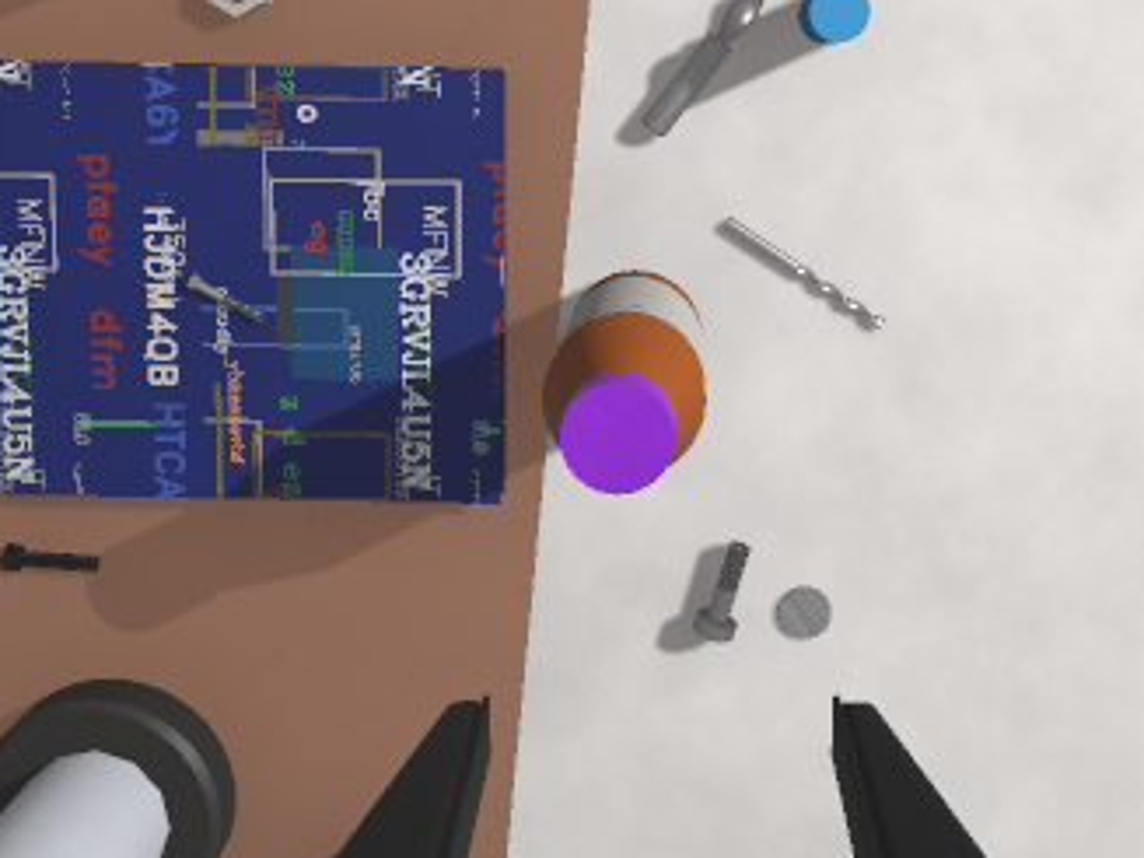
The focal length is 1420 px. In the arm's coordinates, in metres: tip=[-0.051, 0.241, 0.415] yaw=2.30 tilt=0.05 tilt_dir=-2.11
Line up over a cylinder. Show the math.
Cylinder: at (834, 12)
Spot straight below the gripper: (676, 274)
Offset right in the image: about 0.049 m
Offset up in the image: about 0.091 m
Image right, in the arm's axes = (cos(yaw), sin(yaw)) = (cos(2.30), sin(2.30)) = (-0.666, 0.746)
Image up, in the arm's axes = (-sin(yaw), cos(yaw)) = (-0.746, -0.666)
Move = offset right * image right + offset up * image up = 0.049 * (-0.666, 0.746) + 0.091 * (-0.746, -0.666) = (-0.101, -0.024) m
Target = tip + move = (-0.051, 0.241) + (-0.101, -0.024) = (-0.152, 0.217) m
Distance to move = sqrt((-0.101)^2 + (-0.024)^2) = 0.104 m
Lined up already (within 0.02 m)? 0.104 >= 0.02, so no
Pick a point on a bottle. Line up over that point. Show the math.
Bottle: at (627, 383)
Spot straight below the gripper: (676, 274)
Offset right in the image: about -0.012 m
Offset up in the image: about -0.007 m
Image right, in the arm's axes = (cos(yaw), sin(yaw)) = (cos(2.30), sin(2.30)) = (-0.666, 0.746)
Image up, in the arm's axes = (-sin(yaw), cos(yaw)) = (-0.746, -0.666)
Move = offset right * image right + offset up * image up = -0.012 * (-0.666, 0.746) + (-0.007) * (-0.746, -0.666) = (0.013, -0.004) m
Target = tip + move = (-0.051, 0.241) + (0.013, -0.004) = (-0.038, 0.237) m
Distance to move = sqrt(0.013^2 + (-0.004)^2) = 0.014 m
Lined up already (within 0.02 m)? 0.014 < 0.02, so yes
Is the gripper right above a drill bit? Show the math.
Drill bit: at (802, 271)
Spot straight below the gripper: (676, 274)
Offset right in the image: about 0.044 m
Offset up in the image: about 0.002 m
Image right, in the arm's axes = (cos(yaw), sin(yaw)) = (cos(2.30), sin(2.30)) = (-0.666, 0.746)
Image up, in the arm's axes = (-sin(yaw), cos(yaw)) = (-0.746, -0.666)
Move = offset right * image right + offset up * image up = 0.044 * (-0.666, 0.746) + 0.002 * (-0.746, -0.666) = (-0.031, 0.031) m
Target = tip + move = (-0.051, 0.241) + (-0.031, 0.031) = (-0.082, 0.272) m
Distance to move = sqrt((-0.031)^2 + 0.031^2) = 0.044 m
Lined up (within 0.02 m)? 0.044 >= 0.02, so no
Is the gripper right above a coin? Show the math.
Coin: at (806, 611)
Spot straight below the gripper: (676, 274)
Offset right in the image: about 0.047 m
Offset up in the image: about -0.121 m
Image right, in the arm's axes = (cos(yaw), sin(yaw)) = (cos(2.30), sin(2.30)) = (-0.666, 0.746)
Image up, in the arm's axes = (-sin(yaw), cos(yaw)) = (-0.746, -0.666)
Move = offset right * image right + offset up * image up = 0.047 * (-0.666, 0.746) + (-0.121) * (-0.746, -0.666) = (0.059, 0.116) m
Target = tip + move = (-0.051, 0.241) + (0.059, 0.116) = (0.008, 0.357) m
Distance to move = sqrt(0.059^2 + 0.116^2) = 0.130 m
Lined up (within 0.02 m)? 0.130 >= 0.02, so no
